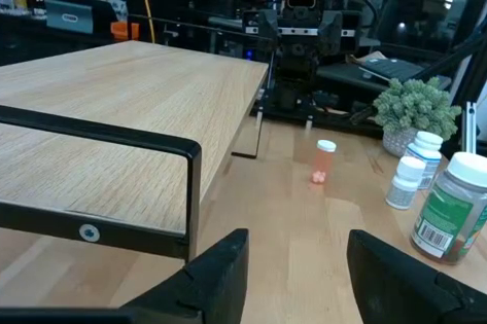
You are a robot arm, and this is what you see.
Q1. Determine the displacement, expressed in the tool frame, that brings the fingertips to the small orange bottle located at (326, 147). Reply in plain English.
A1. It's 2.7 inches to the right, 2.0 inches down and 14.4 inches forward.

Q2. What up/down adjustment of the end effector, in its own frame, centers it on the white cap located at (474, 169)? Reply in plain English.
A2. The up/down move of the end effector in its own frame that lines it up with the white cap located at (474, 169) is 1.6 inches down.

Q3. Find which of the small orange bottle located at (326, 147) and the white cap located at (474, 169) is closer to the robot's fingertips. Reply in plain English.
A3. Closest is the white cap.

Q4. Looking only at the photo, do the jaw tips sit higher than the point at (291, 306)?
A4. Yes.

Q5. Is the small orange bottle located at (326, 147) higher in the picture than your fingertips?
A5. Yes.

